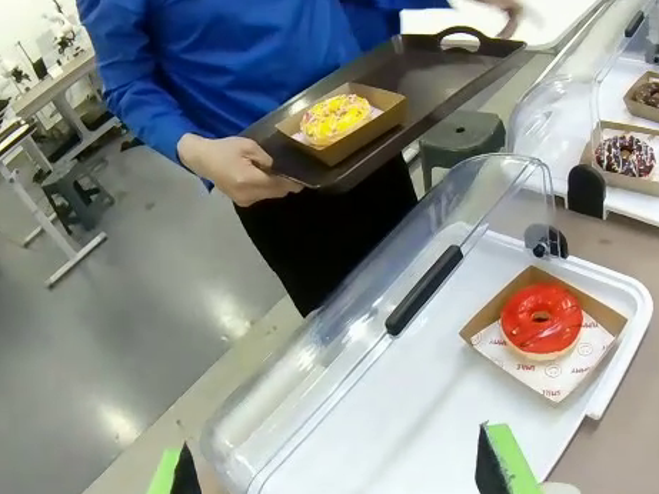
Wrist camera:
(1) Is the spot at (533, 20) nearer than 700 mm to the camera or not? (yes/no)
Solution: no
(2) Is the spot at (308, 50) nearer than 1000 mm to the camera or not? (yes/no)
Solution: yes
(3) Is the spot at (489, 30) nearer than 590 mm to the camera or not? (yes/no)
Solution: no
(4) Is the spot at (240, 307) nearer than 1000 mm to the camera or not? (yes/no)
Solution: no
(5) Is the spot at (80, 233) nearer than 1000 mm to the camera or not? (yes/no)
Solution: no
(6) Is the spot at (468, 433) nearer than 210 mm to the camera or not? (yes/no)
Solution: no
